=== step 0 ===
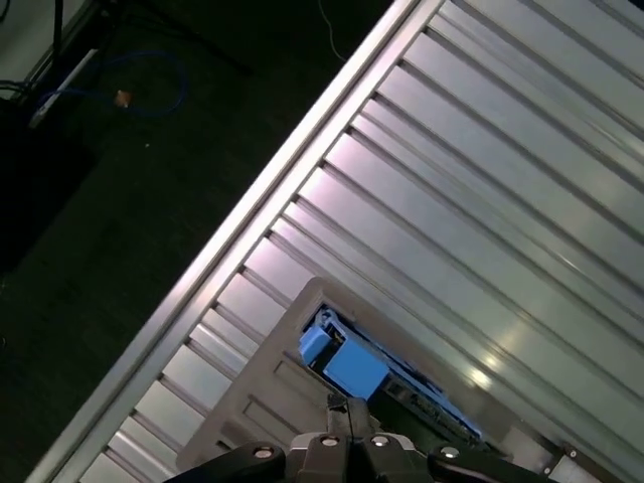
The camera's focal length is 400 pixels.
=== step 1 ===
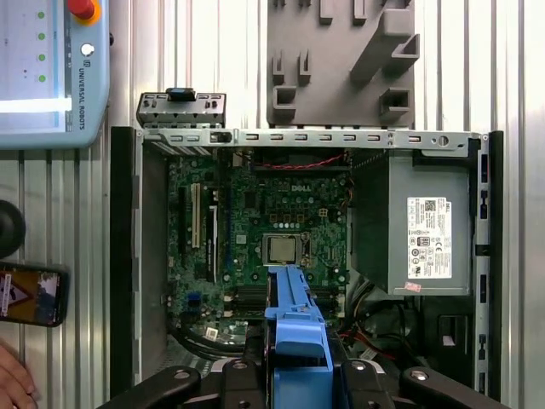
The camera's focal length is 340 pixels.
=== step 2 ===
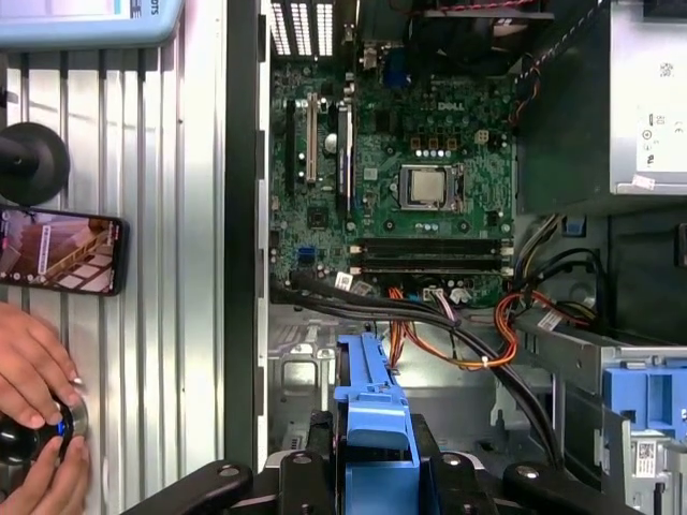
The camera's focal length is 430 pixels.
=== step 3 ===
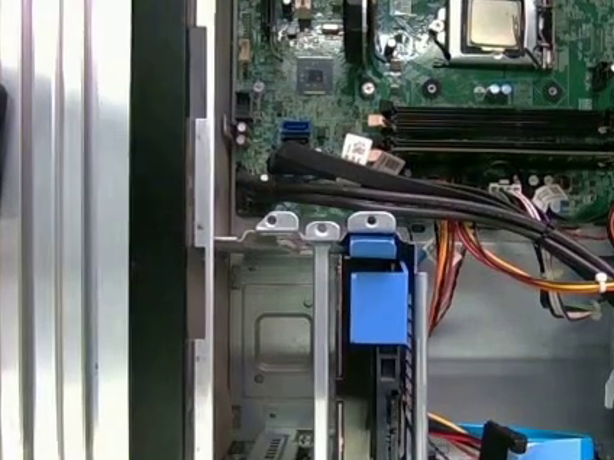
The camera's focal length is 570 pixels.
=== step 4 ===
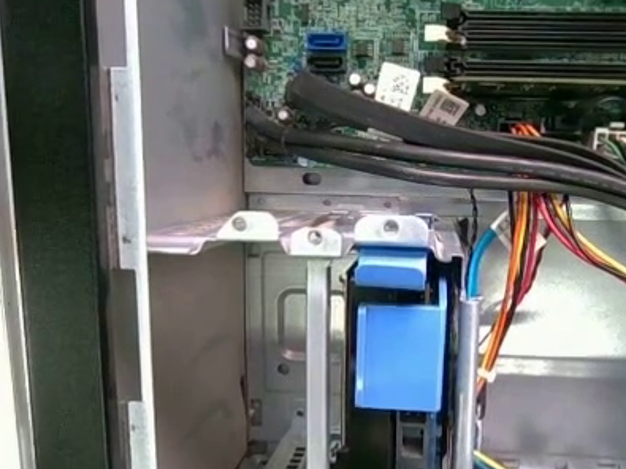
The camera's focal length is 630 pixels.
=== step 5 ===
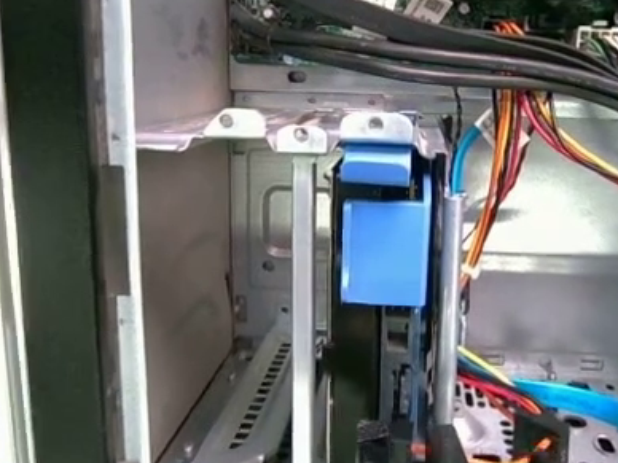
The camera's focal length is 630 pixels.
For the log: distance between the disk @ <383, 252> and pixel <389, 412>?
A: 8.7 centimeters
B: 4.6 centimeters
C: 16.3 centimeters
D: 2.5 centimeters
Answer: B
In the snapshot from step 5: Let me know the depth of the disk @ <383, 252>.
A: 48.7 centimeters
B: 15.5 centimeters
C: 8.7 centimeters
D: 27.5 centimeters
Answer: B
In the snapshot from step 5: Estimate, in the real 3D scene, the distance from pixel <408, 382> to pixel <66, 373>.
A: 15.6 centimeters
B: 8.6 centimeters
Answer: B
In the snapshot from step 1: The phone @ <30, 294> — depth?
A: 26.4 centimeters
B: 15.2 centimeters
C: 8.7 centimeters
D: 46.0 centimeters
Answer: D
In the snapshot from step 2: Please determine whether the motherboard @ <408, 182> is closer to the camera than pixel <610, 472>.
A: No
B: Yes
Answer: A
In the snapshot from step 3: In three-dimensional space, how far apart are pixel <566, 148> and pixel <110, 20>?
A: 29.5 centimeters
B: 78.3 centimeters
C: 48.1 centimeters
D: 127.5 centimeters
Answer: A
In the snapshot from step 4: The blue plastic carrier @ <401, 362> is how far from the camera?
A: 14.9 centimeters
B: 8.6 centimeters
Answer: A
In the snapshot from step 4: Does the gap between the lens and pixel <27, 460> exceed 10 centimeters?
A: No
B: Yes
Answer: B
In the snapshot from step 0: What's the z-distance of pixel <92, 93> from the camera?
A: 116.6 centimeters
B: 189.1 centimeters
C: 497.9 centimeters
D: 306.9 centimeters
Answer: A
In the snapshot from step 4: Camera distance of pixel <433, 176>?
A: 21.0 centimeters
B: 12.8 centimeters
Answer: A
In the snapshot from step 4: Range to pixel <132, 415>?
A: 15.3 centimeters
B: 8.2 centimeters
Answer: A
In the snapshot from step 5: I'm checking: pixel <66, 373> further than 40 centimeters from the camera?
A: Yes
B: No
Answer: B
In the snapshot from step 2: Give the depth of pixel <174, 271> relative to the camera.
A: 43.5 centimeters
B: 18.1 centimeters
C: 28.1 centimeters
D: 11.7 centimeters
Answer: A
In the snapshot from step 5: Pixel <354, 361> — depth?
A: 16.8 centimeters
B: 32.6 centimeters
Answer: A
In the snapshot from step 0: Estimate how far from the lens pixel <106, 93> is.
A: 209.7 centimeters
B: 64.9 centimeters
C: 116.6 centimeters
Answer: C
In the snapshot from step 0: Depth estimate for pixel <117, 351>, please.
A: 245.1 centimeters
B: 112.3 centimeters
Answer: B
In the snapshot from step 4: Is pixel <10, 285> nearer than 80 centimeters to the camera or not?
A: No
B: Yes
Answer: B
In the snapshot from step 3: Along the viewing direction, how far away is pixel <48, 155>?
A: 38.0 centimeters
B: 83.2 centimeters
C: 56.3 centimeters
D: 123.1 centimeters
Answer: A
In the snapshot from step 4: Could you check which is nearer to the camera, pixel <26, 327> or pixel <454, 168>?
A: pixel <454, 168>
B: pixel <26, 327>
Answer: B
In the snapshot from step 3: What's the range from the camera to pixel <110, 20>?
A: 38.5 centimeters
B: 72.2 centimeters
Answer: A
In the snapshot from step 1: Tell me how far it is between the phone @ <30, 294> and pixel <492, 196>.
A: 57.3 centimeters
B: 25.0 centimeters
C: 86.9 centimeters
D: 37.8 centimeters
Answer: A
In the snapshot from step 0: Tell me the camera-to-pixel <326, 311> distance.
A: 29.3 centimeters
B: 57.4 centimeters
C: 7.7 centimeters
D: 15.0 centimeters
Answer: A
